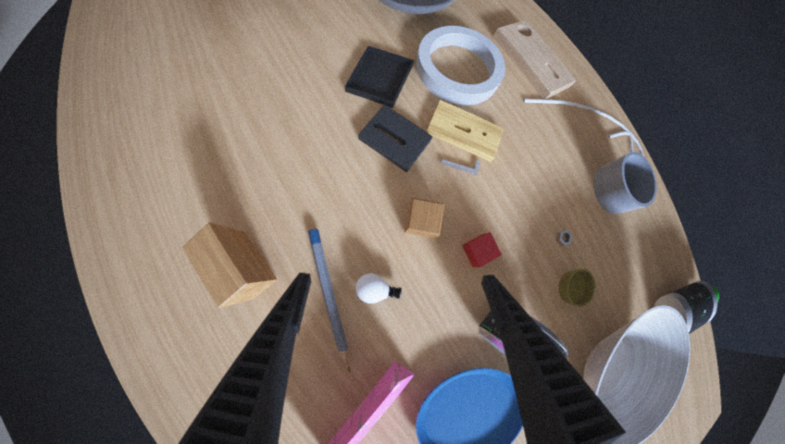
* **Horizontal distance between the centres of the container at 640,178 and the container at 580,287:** 13.8 centimeters
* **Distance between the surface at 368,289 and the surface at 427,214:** 8.4 centimeters
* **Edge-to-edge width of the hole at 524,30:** 2.1 centimeters
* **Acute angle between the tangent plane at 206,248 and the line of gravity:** 90°
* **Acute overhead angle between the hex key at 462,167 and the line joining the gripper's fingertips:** 15°
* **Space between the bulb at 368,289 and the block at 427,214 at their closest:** 4.7 centimeters
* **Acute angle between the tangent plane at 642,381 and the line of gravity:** 31°
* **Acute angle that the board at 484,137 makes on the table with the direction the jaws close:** 22°
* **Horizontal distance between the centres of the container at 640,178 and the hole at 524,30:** 23.2 centimeters
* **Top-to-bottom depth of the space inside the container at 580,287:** 1.4 centimeters
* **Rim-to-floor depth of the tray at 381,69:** 0.9 centimeters
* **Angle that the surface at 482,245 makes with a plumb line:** 90°
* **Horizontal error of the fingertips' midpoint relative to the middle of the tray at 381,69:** 21.2 centimeters
